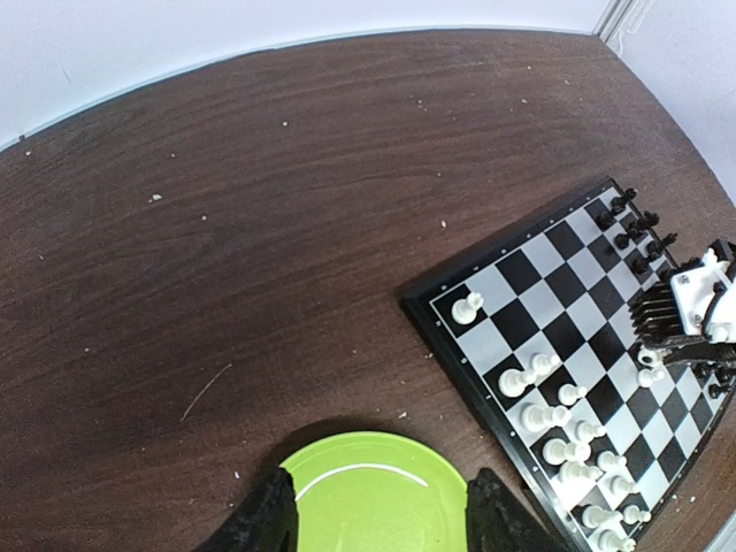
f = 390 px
| up/down move to align with the green plate located at (374, 491) (tool frame) | down 131 mm |
| end effector approach offset of the white pawn located at (466, 309) | 175 mm |
| gripper tip distance to the board located at (558, 288) | 254 mm |
| the green plate located at (374, 491) depth along approach from the fingertips | 91 mm |
| lateral move to align with the green plate located at (374, 491) | left 5 mm |
